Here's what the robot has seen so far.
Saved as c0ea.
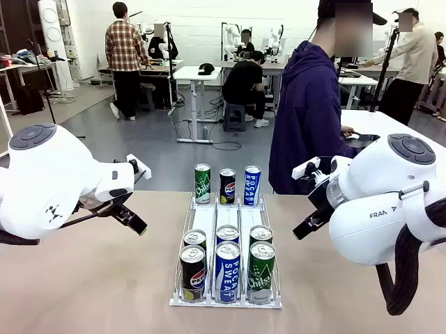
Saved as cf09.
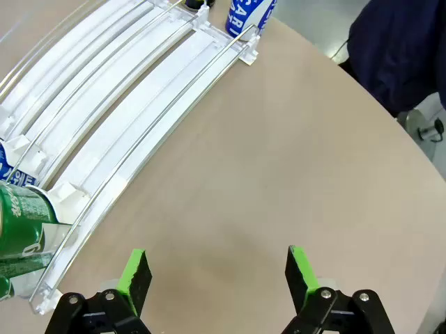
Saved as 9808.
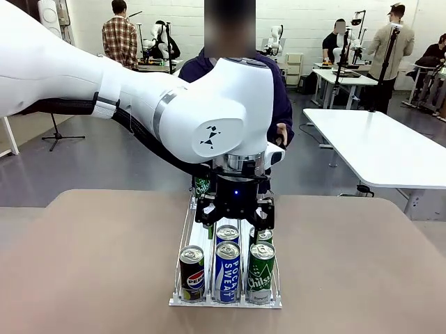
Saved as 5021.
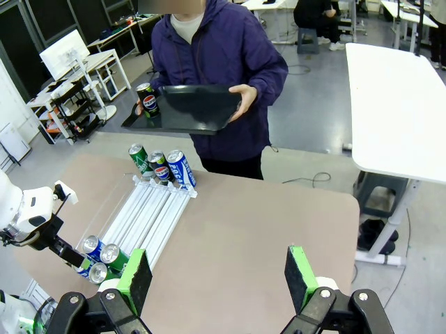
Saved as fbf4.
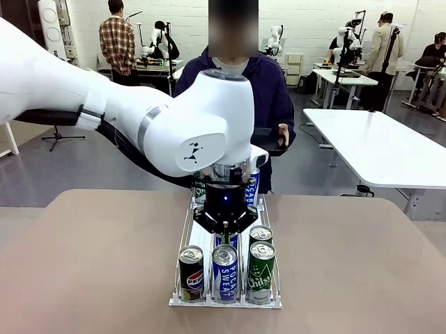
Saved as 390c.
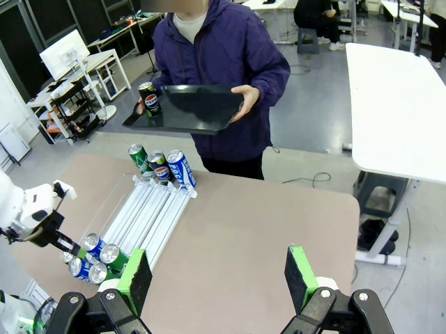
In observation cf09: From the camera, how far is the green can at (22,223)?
0.120 metres.

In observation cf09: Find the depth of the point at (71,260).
0.211 metres.

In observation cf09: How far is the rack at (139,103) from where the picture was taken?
0.260 metres.

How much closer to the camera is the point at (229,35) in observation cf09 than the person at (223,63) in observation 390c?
0.402 metres.

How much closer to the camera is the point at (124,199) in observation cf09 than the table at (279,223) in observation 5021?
0.399 metres.

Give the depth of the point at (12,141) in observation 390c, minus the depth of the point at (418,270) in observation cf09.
2.570 metres.

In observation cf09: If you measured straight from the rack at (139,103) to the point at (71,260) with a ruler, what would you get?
0.182 metres.

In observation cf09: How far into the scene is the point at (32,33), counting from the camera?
0.258 metres.

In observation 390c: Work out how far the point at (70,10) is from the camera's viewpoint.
3.284 metres.

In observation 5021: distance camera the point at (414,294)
1.060 metres.

